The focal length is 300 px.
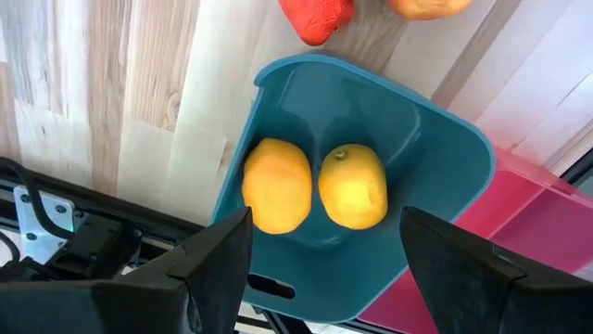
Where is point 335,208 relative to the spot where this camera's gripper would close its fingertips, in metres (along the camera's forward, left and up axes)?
(0.116, -0.017, -0.010)

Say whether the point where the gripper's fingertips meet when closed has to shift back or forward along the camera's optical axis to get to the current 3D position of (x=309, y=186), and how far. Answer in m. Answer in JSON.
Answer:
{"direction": "forward", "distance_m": 0.116}

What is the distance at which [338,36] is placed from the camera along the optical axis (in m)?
0.209

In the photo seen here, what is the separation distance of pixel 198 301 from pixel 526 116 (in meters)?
0.271

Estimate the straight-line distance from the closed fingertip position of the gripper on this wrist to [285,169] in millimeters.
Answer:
108

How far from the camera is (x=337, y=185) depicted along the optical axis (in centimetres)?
22.0

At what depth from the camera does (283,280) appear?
27.3 centimetres

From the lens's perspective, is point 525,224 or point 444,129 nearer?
point 444,129

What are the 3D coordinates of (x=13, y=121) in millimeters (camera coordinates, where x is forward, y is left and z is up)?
(260, 251, 43)

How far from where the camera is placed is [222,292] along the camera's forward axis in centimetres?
7.7

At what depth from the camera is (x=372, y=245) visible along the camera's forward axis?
0.263 metres

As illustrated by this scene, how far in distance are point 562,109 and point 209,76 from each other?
272 millimetres

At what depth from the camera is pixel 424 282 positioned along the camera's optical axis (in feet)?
0.292

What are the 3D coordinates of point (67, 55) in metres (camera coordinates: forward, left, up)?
(0.226, 0.177, 0.088)

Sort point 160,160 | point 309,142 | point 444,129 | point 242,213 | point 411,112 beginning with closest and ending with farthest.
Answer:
point 242,213 < point 444,129 < point 411,112 < point 309,142 < point 160,160

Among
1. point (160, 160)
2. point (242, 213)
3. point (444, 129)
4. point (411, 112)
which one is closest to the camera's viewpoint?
point (242, 213)

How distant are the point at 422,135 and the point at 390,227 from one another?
0.258ft

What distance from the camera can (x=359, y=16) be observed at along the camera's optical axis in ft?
0.660

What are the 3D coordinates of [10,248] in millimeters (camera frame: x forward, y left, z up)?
(318, 309, -83)

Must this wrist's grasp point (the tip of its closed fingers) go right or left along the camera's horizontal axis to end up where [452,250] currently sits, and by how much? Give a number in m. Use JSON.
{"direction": "right", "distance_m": 0.028}

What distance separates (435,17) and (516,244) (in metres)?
0.232

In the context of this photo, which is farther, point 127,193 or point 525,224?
point 127,193

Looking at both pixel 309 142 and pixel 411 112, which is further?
pixel 309 142

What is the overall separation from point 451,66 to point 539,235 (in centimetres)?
17.0

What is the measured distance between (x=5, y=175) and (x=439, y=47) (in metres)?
0.386

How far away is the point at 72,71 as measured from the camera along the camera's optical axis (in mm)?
233

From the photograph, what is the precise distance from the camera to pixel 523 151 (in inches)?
9.86
